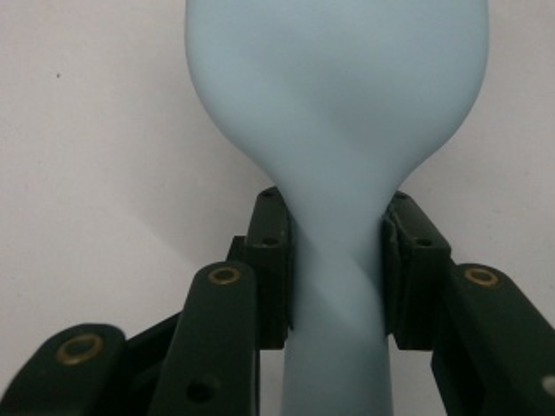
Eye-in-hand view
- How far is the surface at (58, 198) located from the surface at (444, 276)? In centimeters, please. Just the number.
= 15
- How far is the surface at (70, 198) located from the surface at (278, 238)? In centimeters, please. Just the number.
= 11
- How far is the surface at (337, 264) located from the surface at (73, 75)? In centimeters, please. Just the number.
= 15
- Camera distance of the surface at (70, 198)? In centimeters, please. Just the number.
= 15
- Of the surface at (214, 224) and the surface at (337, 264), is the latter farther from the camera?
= no
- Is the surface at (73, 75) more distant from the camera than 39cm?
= no
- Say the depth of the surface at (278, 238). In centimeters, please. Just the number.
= 8
